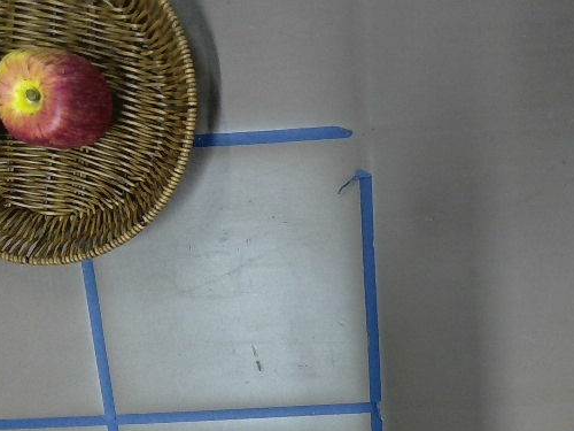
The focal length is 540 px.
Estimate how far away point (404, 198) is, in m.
0.435
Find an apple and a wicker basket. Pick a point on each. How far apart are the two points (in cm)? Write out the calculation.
Apple: at (52, 97), depth ≈ 35.3 cm
Wicker basket: at (49, 206), depth ≈ 43.2 cm
Offset across the image ≈ 7.7 cm
Depth offset = 43.2 − 35.3 = 7.9 cm
Distance = √(offset across the image² + depth offset²) = √(7.7² + 7.9²) = 11.0 cm
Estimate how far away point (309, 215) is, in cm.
43.9
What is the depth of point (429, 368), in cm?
46.9
